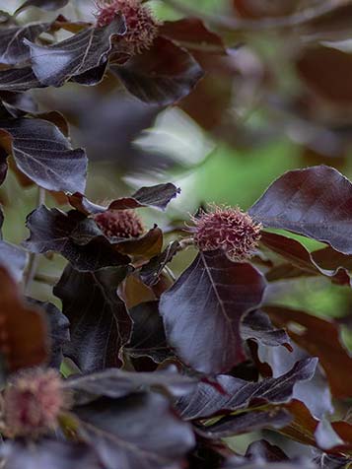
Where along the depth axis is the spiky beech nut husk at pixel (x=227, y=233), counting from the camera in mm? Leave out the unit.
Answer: 567
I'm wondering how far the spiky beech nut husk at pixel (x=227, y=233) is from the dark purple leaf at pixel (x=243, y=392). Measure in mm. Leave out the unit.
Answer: 71
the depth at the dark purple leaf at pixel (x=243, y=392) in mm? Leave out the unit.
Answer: 540
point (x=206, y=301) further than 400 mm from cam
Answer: yes
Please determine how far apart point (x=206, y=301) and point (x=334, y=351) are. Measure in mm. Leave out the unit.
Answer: 139
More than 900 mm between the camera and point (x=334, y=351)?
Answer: no
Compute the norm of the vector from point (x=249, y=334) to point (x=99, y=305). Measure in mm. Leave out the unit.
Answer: 67
